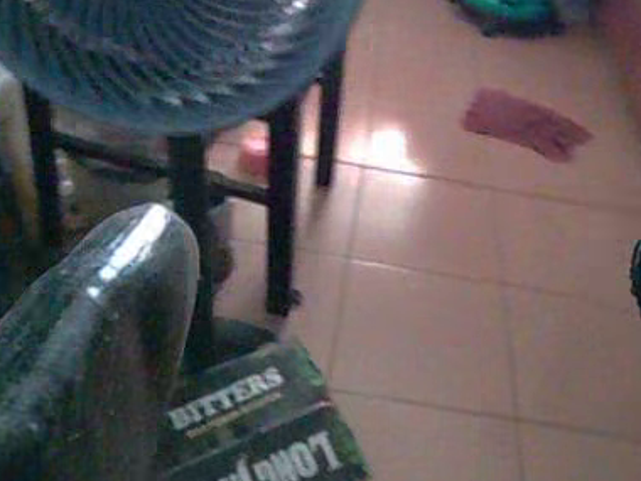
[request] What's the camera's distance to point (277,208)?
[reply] Around 36 in
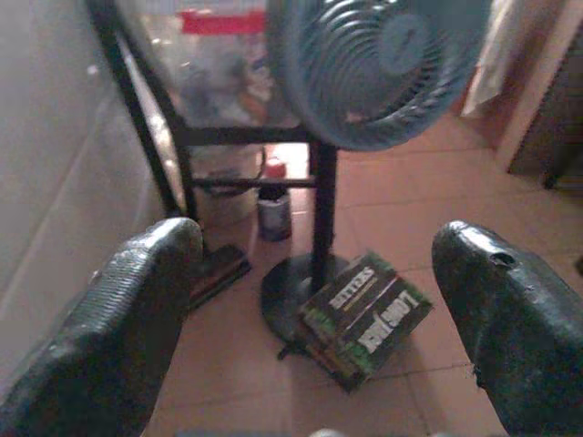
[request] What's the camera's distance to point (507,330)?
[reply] Around 3 in
